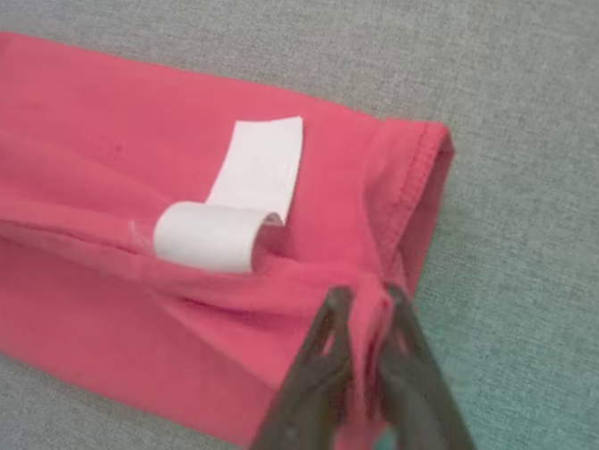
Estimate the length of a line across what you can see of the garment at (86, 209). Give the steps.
True size ~ 12.5 cm
Edges: (50, 372), (120, 59)
Size in pixels = sqrt((120 - 50)**2 + (372 - 59)**2) = 321 px
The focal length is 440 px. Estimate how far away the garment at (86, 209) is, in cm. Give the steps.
Depth = focal length * true size / size in pixels = 440 * 12.5 / 321 = 17.1 cm
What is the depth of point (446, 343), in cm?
14.2
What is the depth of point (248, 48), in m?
0.18
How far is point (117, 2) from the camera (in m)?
0.20
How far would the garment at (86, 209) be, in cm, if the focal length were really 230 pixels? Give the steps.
Depth = focal length * true size / size in pixels = 230 * 12.5 / 321 = 9.0 cm
